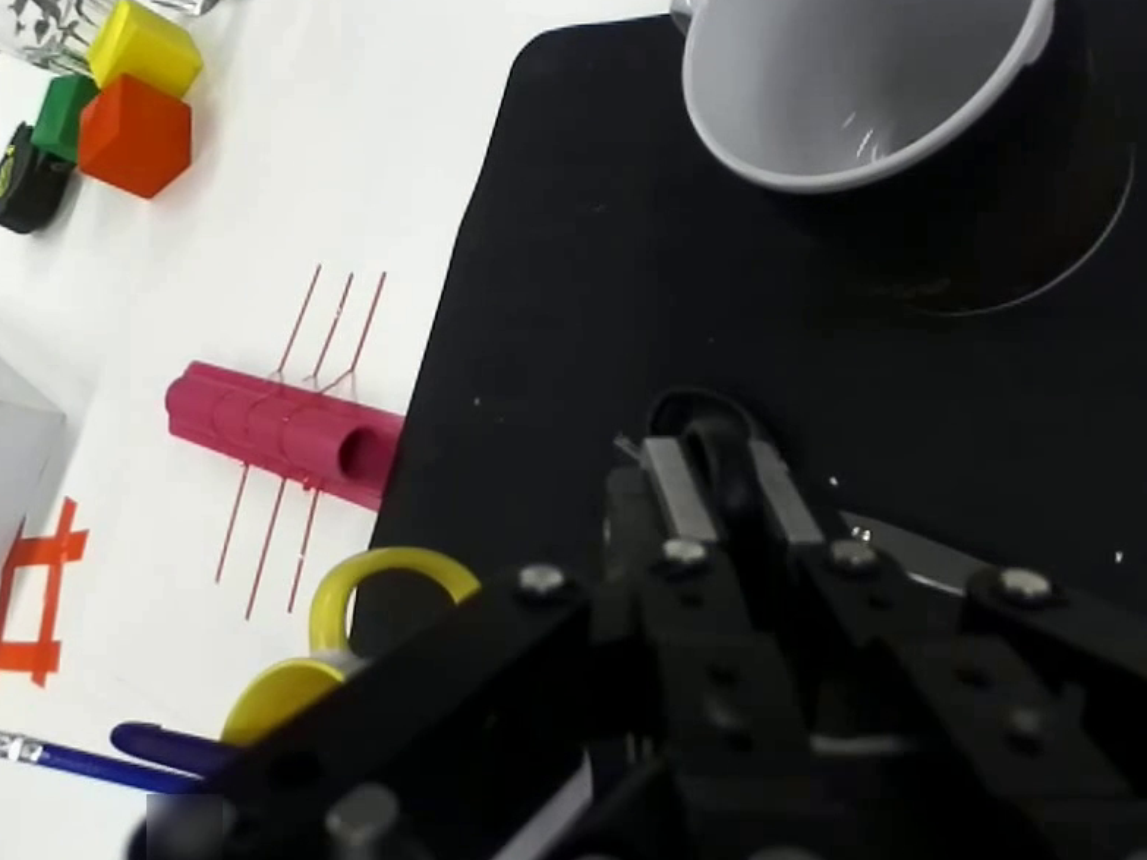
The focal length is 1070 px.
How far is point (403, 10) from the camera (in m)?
0.558
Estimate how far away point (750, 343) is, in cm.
36.4
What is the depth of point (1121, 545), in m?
0.278
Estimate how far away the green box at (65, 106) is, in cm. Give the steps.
Actual span ≈ 5.5 cm
Edges: (51, 154), (75, 76)
Span in pixels = √((75 - 51)² + (154 - 76)²) = 82 px
Distance from the camera = focal length × actual span / span in pixels = 1070 × 5.5 / 82 = 71.8 cm
